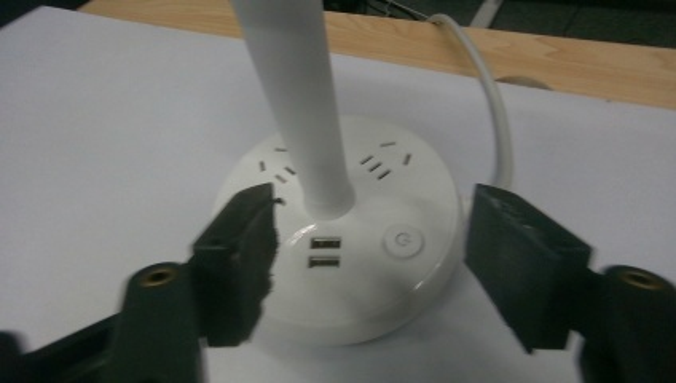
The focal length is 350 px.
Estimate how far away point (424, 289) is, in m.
0.134
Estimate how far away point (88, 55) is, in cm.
33.8
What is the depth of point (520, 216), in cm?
7.9
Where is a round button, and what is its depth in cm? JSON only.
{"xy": [404, 241], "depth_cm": 14.2}
